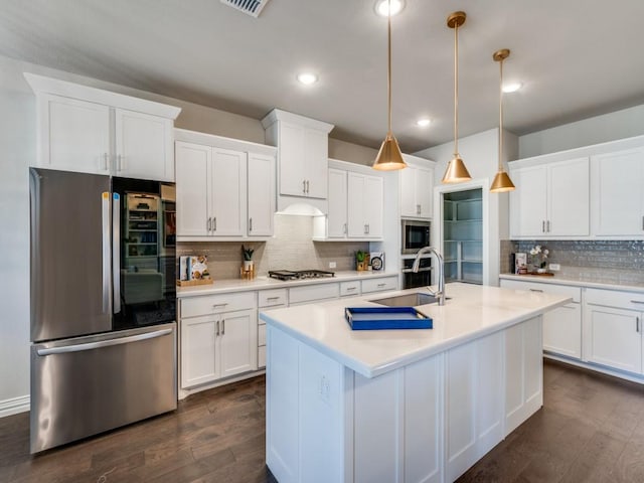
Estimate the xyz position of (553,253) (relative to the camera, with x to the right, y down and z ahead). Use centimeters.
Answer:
(300, 15, 399)

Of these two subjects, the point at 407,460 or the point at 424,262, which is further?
the point at 424,262

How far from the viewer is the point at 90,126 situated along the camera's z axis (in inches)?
92.7

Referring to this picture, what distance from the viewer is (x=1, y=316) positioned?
2408 mm

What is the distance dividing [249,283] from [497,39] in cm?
290

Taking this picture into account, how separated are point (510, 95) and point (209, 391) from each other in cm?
407

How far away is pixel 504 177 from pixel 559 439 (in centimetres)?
196

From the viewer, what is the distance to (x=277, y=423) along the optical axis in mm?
1800

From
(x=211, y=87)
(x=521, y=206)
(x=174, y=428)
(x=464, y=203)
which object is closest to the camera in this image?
(x=174, y=428)

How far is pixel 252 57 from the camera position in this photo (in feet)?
7.96

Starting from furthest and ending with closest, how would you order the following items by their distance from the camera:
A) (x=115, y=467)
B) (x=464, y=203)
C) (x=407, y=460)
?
(x=464, y=203) → (x=115, y=467) → (x=407, y=460)

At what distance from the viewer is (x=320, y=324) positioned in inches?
64.6

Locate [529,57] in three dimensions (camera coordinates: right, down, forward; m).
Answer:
(1.63, -1.44, 2.42)

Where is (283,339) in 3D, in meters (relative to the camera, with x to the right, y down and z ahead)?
(-0.22, 0.56, 1.75)

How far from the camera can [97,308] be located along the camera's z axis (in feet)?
7.10

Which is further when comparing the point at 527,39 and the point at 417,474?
the point at 527,39

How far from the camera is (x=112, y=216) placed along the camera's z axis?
221 centimetres

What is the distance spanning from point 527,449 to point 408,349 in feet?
5.13

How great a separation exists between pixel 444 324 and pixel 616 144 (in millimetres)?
3209

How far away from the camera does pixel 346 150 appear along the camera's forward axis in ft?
14.7

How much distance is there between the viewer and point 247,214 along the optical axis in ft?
10.8

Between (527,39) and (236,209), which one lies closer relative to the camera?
(527,39)

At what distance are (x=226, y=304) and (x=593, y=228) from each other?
396 centimetres
